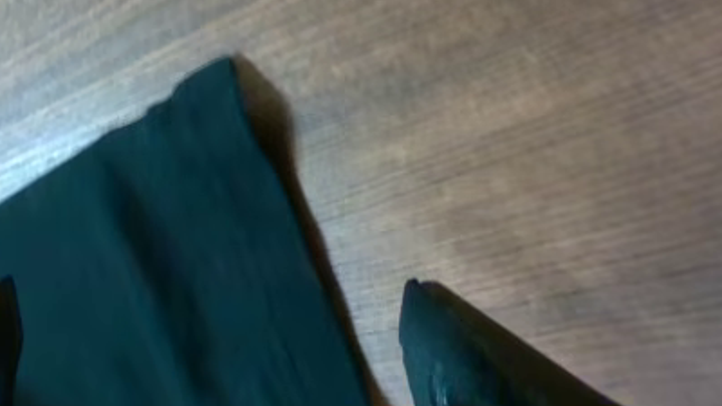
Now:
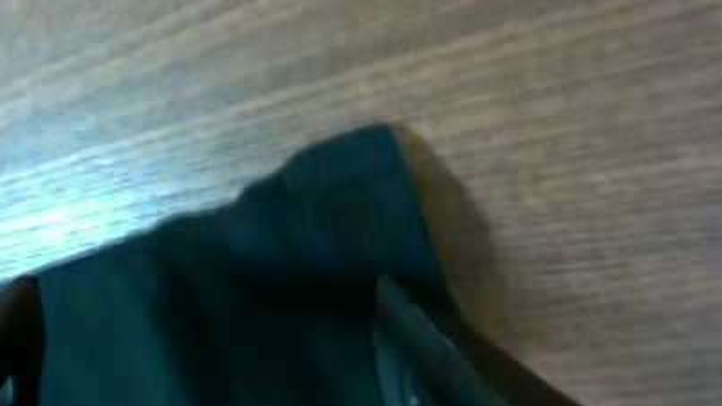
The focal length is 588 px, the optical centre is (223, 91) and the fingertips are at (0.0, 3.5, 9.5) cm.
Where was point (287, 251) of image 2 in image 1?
[173, 142]
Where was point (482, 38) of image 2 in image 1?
out of view
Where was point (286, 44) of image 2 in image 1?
[167, 14]
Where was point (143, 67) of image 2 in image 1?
[84, 42]
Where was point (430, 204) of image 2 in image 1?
[254, 100]
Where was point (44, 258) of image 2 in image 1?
[31, 178]
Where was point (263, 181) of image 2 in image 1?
[160, 104]
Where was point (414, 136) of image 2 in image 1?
[245, 60]
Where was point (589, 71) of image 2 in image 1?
[329, 8]
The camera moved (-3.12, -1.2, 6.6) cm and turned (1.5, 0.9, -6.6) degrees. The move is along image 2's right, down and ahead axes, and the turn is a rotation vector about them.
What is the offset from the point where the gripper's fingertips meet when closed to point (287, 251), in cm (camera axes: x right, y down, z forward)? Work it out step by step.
Match in image 1: (173, 142)
Lens distortion: small
Corrected for the turn = (173, 142) rotated by (-1.5, -0.9, 6.6) degrees = (157, 151)
Parallax in x = 157 - 287 = -130 px
Pixels from centre = 157 - 223 = -66 px
Depth = (focal length * move right - pixels from centre * move ahead) / parallax = (588 * (-3.12) - (-66) * 6.6) / (-130) = (-1834.56 - (-435.6)) / (-130) = -1398.96 / (-130) = 10.8 cm
Right of the camera = (x - centre x) * depth / focal length = (287 - 223) * 10.8 / 588 = 1.2 cm
Down from the camera = (y - centre y) * depth / focal length = (251 - 91) * 10.8 / 588 = 2.9 cm
Offset = (right, down, depth) - fingertips = (1.2, 2.9, 10.8) - (0.0, 3.5, 9.5) = (1.2, -0.6, 1.3) cm
Between the fingers? maybe
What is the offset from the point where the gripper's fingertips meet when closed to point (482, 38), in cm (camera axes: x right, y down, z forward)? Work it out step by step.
Match in image 1: out of view, so can't triangulate
Depth ~ 10.4 cm
Right of the camera = (x - centre x) * depth / focal length = (482 - 223) * 10.4 / 588 = 4.6 cm
Down from the camera = (y - centre y) * depth / focal length = (38 - 91) * 10.4 / 588 = -0.9 cm
Offset = (right, down, depth) - fingertips = (4.6, -0.9, 10.4) - (0.0, 3.5, 9.5) = (4.6, -4.4, 0.9) cm
Between the fingers? no
